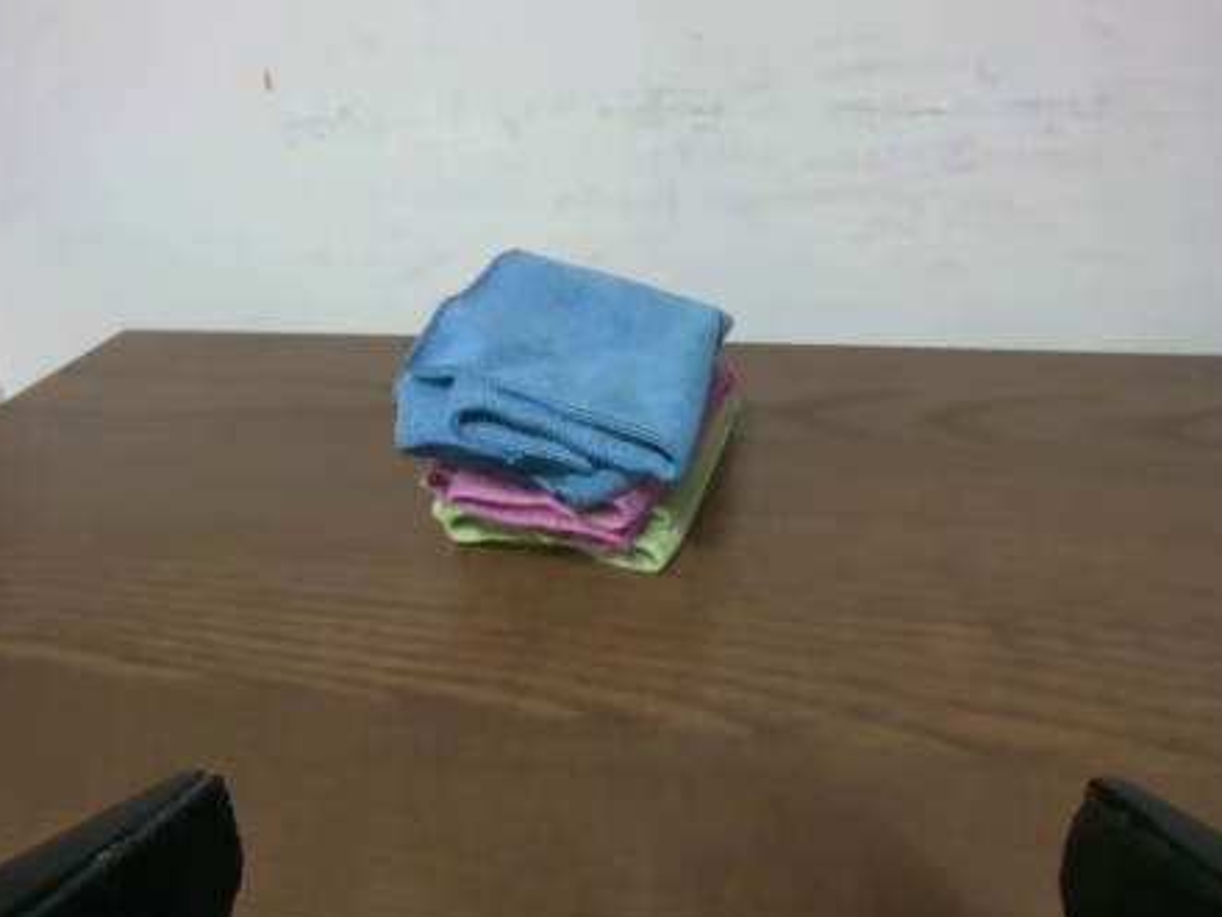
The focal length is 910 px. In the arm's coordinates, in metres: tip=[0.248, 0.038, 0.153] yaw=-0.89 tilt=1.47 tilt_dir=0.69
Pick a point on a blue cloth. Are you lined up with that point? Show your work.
Blue cloth: at (554, 384)
Going straight down, the gripper lands: below the image
Offset right in the image ≈ -0.039 m
Offset up in the image ≈ 0.280 m
Image right, in the arm's axes = (cos(yaw), sin(yaw)) = (cos(-0.89), sin(-0.89)) = (0.629, -0.777)
Image up, in the arm's axes = (-sin(yaw), cos(yaw)) = (0.777, 0.629)
Move = offset right × image right + offset up × image up = -0.039 × (0.629, -0.777) + 0.280 × (0.777, 0.629) = (0.193, 0.206) m
New position = tip + move = (0.248, 0.038) + (0.193, 0.206) = (0.441, 0.244) m
Distance to move = √(0.193² + 0.206²) = 0.282 m
Lined up (within 0.02 m)? 0.282 ≥ 0.02, so no
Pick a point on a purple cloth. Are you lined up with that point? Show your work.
Purple cloth: at (498, 498)
Going straight down, the gripper lands: below the image
Offset right in the image ≈ -0.066 m
Offset up in the image ≈ 0.267 m
Image right, in the arm's axes = (cos(yaw), sin(yaw)) = (cos(-0.89), sin(-0.89)) = (0.629, -0.777)
Image up, in the arm's axes = (-sin(yaw), cos(yaw)) = (0.777, 0.629)
Move = offset right × image right + offset up × image up = -0.066 × (0.629, -0.777) + 0.267 × (0.777, 0.629) = (0.166, 0.219) m
New position = tip + move = (0.248, 0.038) + (0.166, 0.219) = (0.414, 0.257) m
Distance to move = √(0.166² + 0.219²) = 0.275 m
Lined up (within 0.02 m)? 0.275 ≥ 0.02, so no
